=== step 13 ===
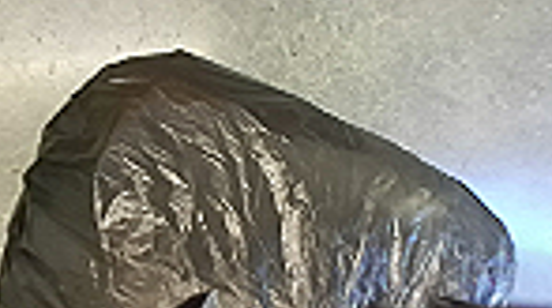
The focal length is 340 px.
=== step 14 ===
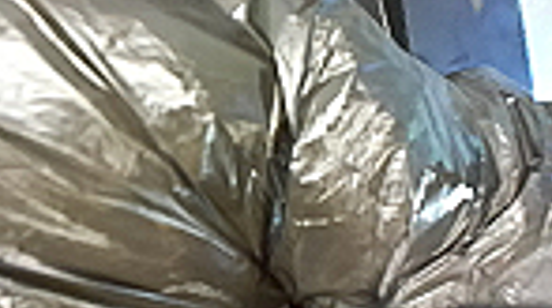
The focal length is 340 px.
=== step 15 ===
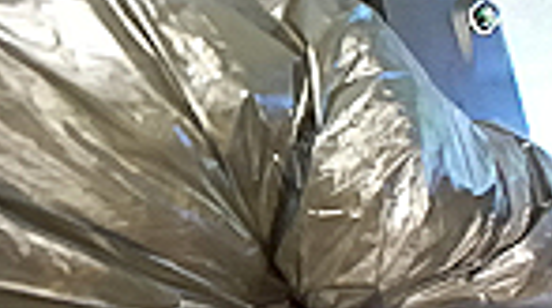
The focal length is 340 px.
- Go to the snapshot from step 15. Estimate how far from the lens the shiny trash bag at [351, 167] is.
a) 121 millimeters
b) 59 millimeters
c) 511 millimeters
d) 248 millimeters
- a) 121 millimeters
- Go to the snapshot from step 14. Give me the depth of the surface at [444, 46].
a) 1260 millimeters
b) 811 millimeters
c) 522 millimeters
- c) 522 millimeters
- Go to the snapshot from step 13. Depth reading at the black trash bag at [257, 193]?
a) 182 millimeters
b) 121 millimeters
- a) 182 millimeters
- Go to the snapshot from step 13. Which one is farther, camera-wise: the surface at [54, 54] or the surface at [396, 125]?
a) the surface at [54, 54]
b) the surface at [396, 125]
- b) the surface at [396, 125]
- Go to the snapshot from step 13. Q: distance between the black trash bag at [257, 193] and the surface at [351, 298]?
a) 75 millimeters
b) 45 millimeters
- a) 75 millimeters
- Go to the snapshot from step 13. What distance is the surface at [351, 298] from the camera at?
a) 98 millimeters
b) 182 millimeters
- b) 182 millimeters
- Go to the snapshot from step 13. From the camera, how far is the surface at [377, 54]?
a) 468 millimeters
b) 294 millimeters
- a) 468 millimeters
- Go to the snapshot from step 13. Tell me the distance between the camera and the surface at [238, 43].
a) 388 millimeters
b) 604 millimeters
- a) 388 millimeters
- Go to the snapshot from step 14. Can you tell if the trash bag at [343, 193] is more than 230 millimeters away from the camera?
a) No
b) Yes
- a) No
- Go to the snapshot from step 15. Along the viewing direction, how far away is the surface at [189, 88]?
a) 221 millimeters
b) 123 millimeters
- b) 123 millimeters
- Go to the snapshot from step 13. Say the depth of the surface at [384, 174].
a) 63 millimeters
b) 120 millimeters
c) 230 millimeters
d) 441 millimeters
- c) 230 millimeters
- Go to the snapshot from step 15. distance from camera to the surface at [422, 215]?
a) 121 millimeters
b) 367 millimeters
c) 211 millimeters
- a) 121 millimeters
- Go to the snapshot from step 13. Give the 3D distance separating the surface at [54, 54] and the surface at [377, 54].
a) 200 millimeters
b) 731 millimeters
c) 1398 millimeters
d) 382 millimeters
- d) 382 millimeters
